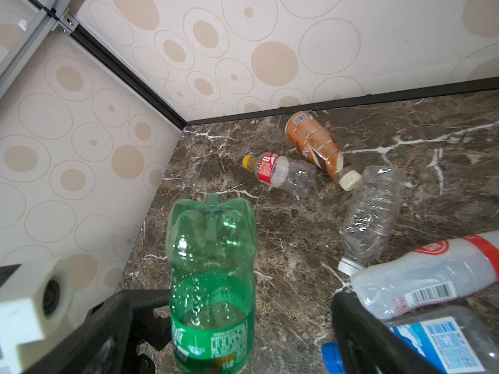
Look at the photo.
<question>What's the horizontal direction, as seen in this image, that the brown bottle at (x=307, y=134) should be moved to line up with the gripper?</question>
<answer>Left</answer>
<question>Down or up in the picture: which way must the red-capped white bottle at (x=452, y=268) go to end up at the brown bottle at (x=307, y=134)?</question>
<answer>Up</answer>
<question>How must the red-capped white bottle at (x=452, y=268) translate in the camera frame (left/right, up/down, forward/back) to arrive where the green bottle at (x=211, y=227) is?</question>
<answer>247 mm to the left; 58 mm up; 96 mm back</answer>
<question>What is the depth of the brown bottle at (x=307, y=134) relative to the red-capped white bottle at (x=452, y=268), as seen from the camera: closer or farther?</question>
<answer>Farther</answer>
